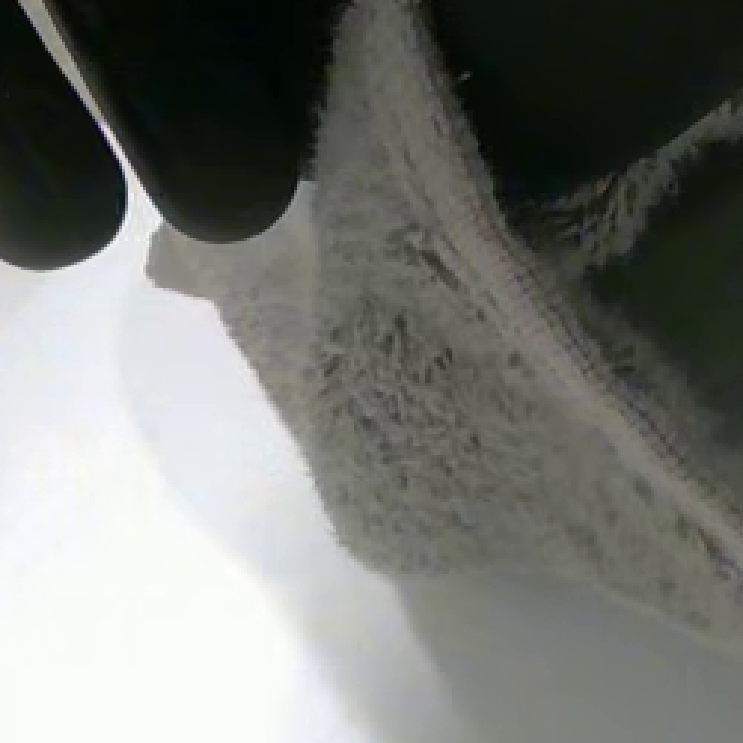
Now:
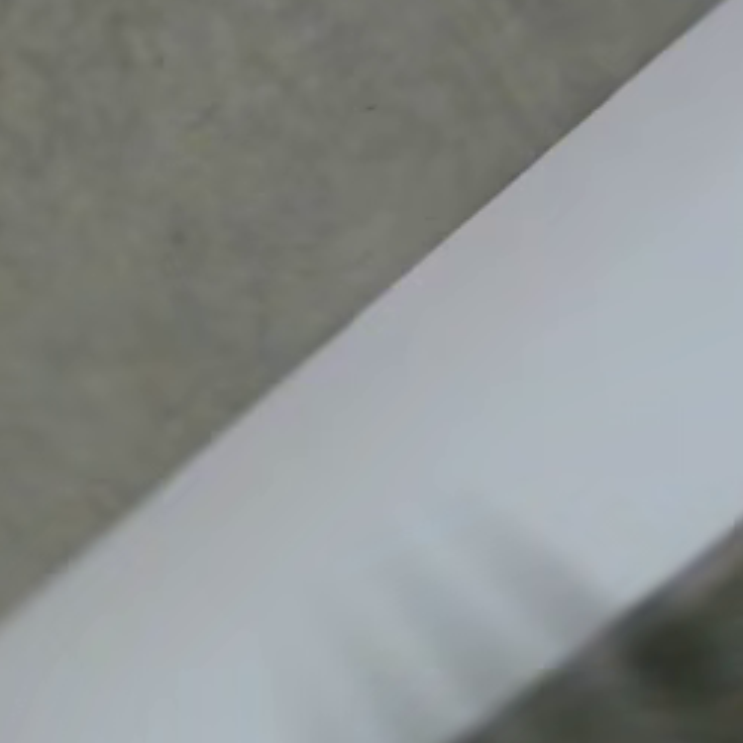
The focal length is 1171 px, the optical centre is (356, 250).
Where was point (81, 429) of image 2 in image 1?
out of view
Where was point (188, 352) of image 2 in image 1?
out of view
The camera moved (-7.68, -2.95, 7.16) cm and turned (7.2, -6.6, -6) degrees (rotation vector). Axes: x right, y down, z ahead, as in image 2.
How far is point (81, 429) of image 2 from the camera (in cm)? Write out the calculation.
Same point in image 1: out of view, so can't triangulate
Depth ≈ 63.4 cm
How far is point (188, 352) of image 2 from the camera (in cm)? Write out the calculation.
Same point in image 1: out of view, so can't triangulate
Depth ≈ 64.6 cm
